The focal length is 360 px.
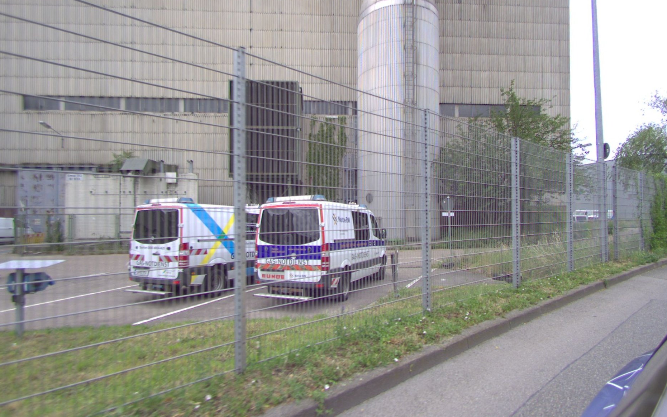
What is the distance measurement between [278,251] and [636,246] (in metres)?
10.6

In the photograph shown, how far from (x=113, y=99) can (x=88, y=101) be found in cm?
14

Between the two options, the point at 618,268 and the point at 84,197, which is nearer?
the point at 618,268

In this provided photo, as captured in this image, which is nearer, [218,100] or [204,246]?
[218,100]

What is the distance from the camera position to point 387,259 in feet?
55.9

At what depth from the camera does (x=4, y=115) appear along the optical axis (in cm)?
3008

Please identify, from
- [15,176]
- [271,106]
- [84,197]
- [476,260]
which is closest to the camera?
[271,106]

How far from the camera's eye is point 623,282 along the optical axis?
729cm

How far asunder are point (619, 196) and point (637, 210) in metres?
1.63

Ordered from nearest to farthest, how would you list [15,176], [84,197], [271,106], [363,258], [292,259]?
[271,106]
[292,259]
[363,258]
[84,197]
[15,176]

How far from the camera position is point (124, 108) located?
2247 mm

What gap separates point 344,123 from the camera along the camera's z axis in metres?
3.50

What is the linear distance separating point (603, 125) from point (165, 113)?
432 inches

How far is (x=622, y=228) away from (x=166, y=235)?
11.4 meters

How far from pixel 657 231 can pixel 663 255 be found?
1.59 meters

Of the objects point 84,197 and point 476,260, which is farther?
point 84,197

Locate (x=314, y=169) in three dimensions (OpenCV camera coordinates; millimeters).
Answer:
(-1706, -3308, 31744)

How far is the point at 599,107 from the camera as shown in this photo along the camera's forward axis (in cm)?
953

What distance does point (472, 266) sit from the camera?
47.2ft

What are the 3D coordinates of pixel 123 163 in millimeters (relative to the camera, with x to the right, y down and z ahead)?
(-14727, -3049, 24908)

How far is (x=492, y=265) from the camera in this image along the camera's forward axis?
13598 millimetres

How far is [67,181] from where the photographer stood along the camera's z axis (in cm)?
2629

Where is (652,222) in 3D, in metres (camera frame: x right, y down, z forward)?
(10.27, 0.44, 11.47)
